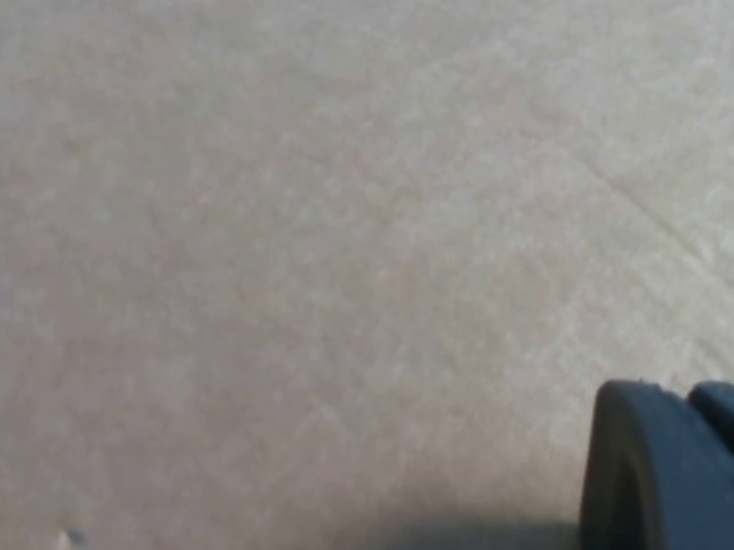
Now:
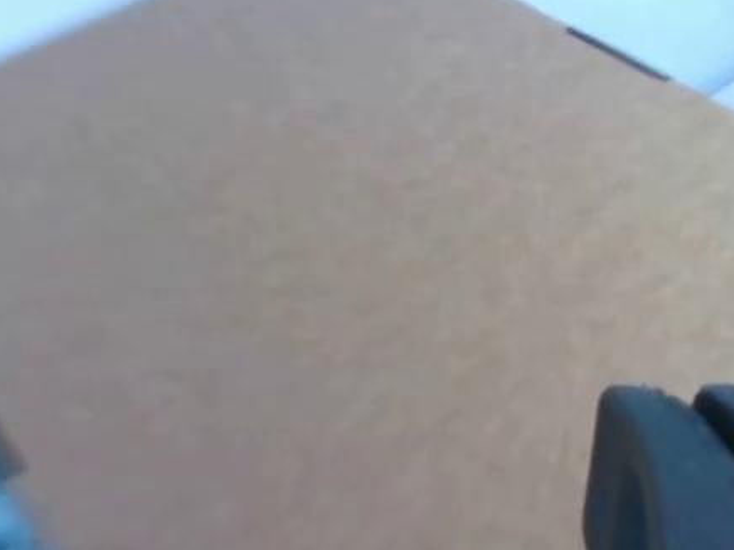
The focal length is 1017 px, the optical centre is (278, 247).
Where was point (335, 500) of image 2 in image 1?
[403, 371]
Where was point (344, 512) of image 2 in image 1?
[422, 397]
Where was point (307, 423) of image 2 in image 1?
[338, 214]
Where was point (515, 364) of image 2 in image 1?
[726, 154]
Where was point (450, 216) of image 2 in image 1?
out of view
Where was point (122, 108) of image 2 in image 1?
out of view
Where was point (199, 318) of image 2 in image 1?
out of view
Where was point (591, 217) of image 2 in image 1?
out of view
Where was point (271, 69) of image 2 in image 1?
out of view
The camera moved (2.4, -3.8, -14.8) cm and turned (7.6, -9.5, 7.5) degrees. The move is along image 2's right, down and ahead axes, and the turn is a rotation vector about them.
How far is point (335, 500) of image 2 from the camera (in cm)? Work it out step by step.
Match in image 1: (403, 371)
Lens distortion: small
Corrected for the turn = (403, 371) rotated by (-7.6, 9.5, -7.5) degrees = (610, 488)
Disparity in x = 610 - 335 = 275 px
Pixels from centre = 610 - 278 = 332 px
Depth = (focal length * move right - pixels from centre * move ahead) / disparity = (1017 * 2.4 - 332 * (-14.8)) / 275 = (2440.8 - (-4913.6)) / 275 = 7354.4 / 275 = 26.7 cm
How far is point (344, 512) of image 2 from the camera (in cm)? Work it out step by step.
Match in image 1: (422, 397)
Lens distortion: small
Corrected for the turn = (422, 397) rotated by (-7.6, 9.5, -7.5) degrees = (636, 514)
Disparity in x = 636 - 344 = 292 px
Pixels from centre = 636 - 278 = 358 px
Depth = (focal length * move right - pixels from centre * move ahead) / disparity = (1017 * 2.4 - 358 * (-14.8)) / 292 = (2440.8 - (-5298.4)) / 292 = 7739.2 / 292 = 26.5 cm
